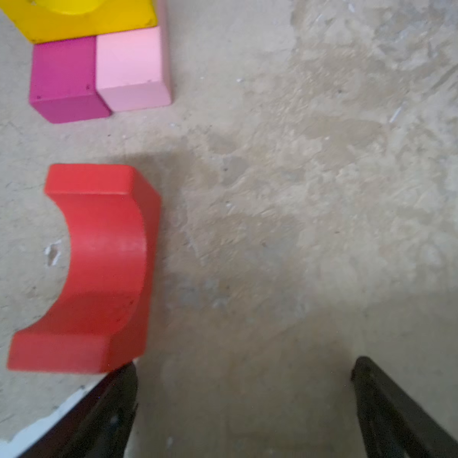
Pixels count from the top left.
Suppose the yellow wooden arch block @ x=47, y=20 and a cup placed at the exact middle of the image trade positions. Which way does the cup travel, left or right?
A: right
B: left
B
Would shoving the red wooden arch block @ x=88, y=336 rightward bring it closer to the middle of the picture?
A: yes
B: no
A
